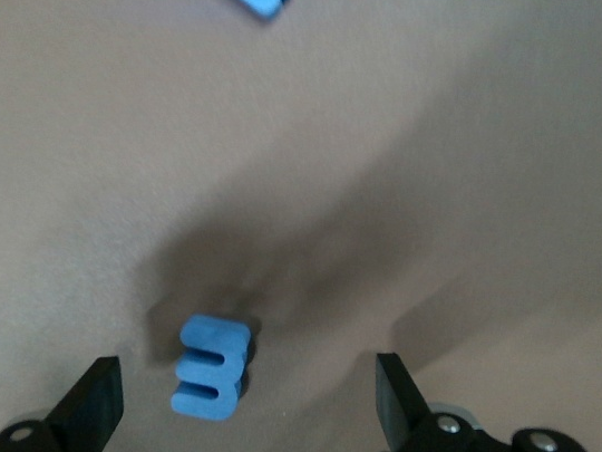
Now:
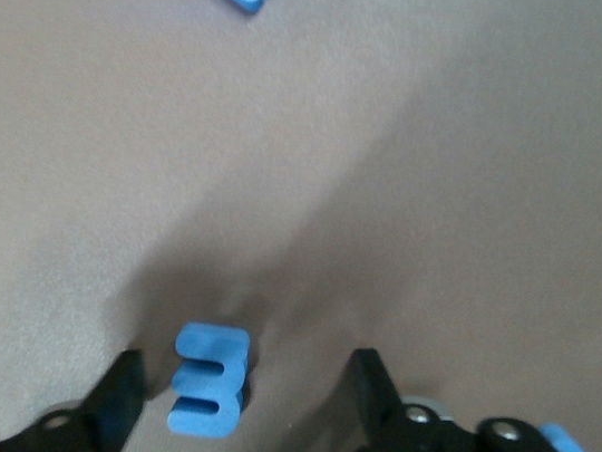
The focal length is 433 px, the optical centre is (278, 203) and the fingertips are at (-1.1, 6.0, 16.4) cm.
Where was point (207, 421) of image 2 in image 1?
[207, 405]
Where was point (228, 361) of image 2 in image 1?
[229, 353]
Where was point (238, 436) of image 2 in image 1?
[237, 419]
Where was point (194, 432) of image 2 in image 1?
[195, 414]
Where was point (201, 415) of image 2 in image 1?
[201, 399]
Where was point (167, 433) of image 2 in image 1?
[170, 412]
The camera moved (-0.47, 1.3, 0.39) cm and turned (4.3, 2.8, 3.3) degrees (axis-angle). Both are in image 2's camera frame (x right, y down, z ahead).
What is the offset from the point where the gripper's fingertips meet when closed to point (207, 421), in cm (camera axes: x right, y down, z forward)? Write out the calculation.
In image 1: (207, 405)
Lens distortion: small
Without the rotation = (207, 405) rotated by (-4.3, -2.8, -3.3) degrees = (195, 453)
Disparity in y = 453 - 421 = 32 px
Pixels from centre = 453 - 203 = 250 px
Depth = (focal length × move down - pixels from centre × move ahead) / disparity = (433 × 1.3 - 250 × 0.39) / 32 = (562.9 - 97.5) / 32 = 465.4 / 32 = 14.5 cm
Right of the camera = (x - centre x) × depth / focal length = (207 - 278) × 14.5 / 433 = -2.4 cm
Down from the camera = (y - centre y) × depth / focal length = (421 - 203) × 14.5 / 433 = 7.3 cm
Offset = (right, down, depth) - fingertips = (-2.4, 7.3, 14.5) - (-1.1, 6.0, 16.4) = (-1.3, 1.3, -1.9) cm
Between the fingers? maybe
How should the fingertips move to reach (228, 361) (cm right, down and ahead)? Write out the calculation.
In image 1: (229, 353)
Lens distortion: small
Without the rotation = (229, 353) rotated by (-4.3, -2.8, -3.3) degrees = (216, 395)
Disparity in y = 395 - 361 = 34 px
Pixels from centre = 395 - 203 = 192 px
Depth = (focal length × move down - pixels from centre × move ahead) / disparity = (433 × 1.3 - 192 × 0.39) / 34 = (562.9 - 74.88) / 34 = 488.02 / 34 = 14.4 cm
Right of the camera = (x - centre x) × depth / focal length = (228 - 278) × 14.4 / 433 = -1.7 cm
Down from the camera = (y - centre y) × depth / focal length = (361 - 203) × 14.4 / 433 = 5.3 cm
Offset = (right, down, depth) - fingertips = (-1.7, 5.3, 14.4) - (-1.1, 6.0, 16.4) = (-0.6, -0.7, -2.0) cm
Between the fingers? yes
